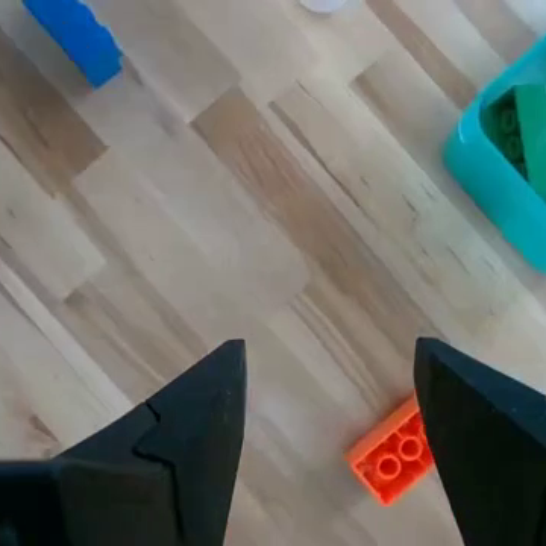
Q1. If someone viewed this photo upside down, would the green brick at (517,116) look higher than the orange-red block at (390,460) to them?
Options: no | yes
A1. no

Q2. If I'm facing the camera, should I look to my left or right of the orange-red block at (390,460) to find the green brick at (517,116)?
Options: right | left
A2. left

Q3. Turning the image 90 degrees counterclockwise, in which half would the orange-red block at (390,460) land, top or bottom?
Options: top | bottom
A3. top

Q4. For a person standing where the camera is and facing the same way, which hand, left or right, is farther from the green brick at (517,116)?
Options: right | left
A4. left

